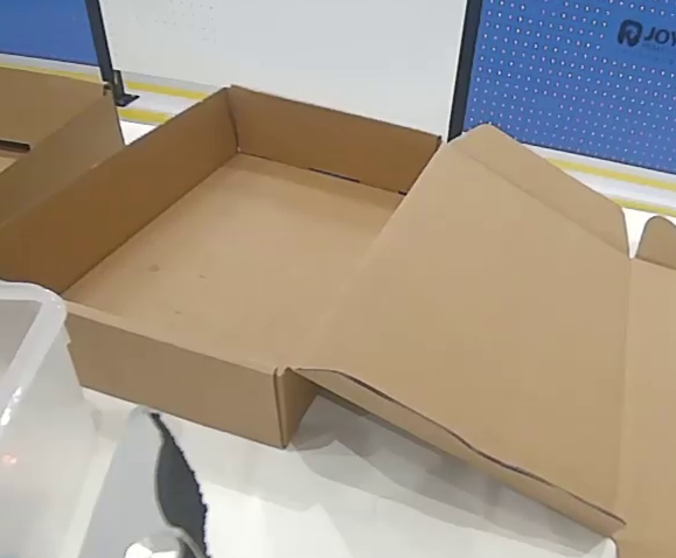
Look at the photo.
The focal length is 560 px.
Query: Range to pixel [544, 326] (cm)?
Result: Around 37.1 cm.
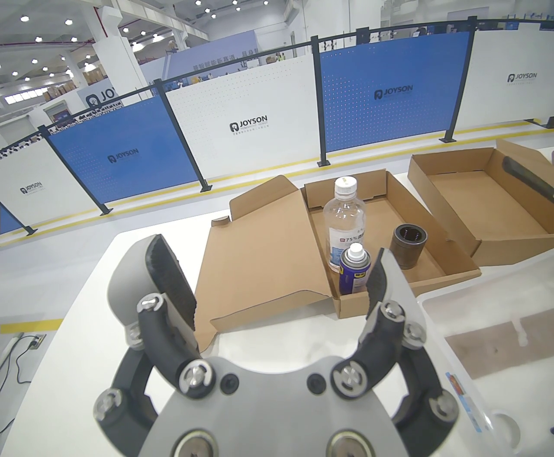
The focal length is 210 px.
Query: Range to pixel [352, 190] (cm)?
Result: Around 28.8 cm.
